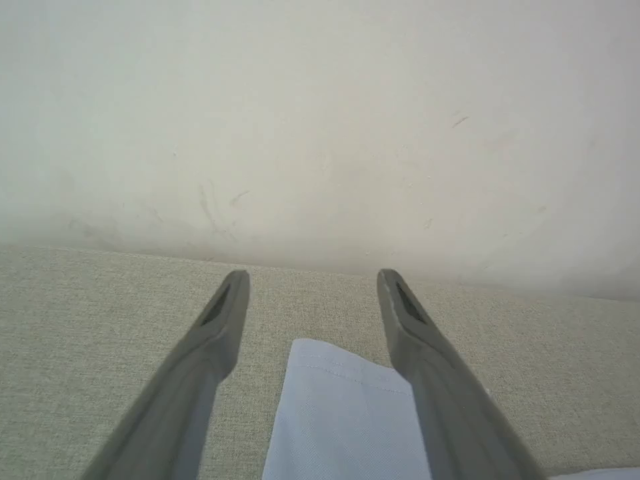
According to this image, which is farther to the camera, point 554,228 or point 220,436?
point 554,228

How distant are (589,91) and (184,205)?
0.438m

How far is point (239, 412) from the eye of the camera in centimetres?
20.9

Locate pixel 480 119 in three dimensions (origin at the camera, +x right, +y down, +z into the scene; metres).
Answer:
(0.151, -0.114, 0.303)

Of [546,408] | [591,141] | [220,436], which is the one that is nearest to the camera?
[220,436]

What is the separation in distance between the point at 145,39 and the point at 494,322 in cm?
39.8

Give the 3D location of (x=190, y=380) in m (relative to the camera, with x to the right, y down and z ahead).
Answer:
(-0.026, 0.028, 0.066)

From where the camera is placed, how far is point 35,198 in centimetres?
39.9

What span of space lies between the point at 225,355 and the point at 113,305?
0.216m

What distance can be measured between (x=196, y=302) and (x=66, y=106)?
245mm

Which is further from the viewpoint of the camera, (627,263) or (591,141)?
(627,263)

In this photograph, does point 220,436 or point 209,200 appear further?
point 209,200

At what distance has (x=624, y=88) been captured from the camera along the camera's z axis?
272 millimetres

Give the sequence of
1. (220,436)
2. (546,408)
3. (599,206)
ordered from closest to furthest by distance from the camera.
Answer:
(220,436) → (546,408) → (599,206)

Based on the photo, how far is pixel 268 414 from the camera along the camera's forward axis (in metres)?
0.211

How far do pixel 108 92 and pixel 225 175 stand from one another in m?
0.133

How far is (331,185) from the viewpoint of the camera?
0.375 metres

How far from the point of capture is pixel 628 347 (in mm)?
314

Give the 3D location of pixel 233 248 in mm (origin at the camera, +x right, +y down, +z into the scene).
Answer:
(-119, 12, 451)

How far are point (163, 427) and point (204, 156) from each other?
1.110 ft

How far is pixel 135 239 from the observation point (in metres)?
0.440

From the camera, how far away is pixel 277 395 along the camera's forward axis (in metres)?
0.221

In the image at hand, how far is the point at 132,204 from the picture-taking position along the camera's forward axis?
16.13 inches
